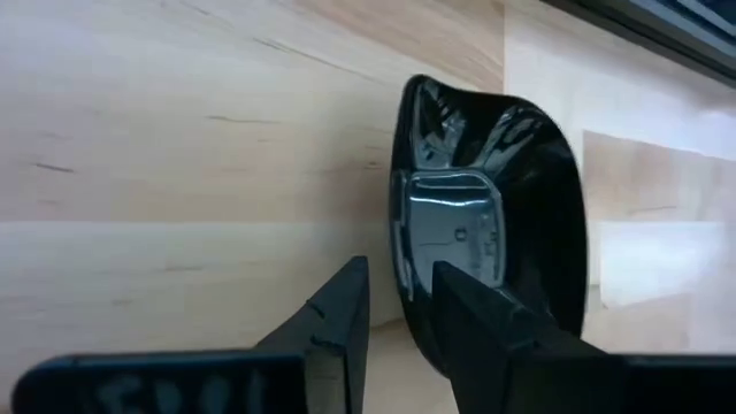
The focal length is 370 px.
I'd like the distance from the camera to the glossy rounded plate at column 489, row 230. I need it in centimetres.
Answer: 12.2 cm
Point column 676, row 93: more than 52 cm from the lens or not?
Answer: nope
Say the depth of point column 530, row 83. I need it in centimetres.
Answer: 15.7 cm
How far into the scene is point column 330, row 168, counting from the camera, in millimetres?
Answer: 112 mm
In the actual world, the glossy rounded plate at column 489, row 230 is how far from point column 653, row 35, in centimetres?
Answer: 17.6 cm
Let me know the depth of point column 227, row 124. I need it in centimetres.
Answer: 9.7 cm
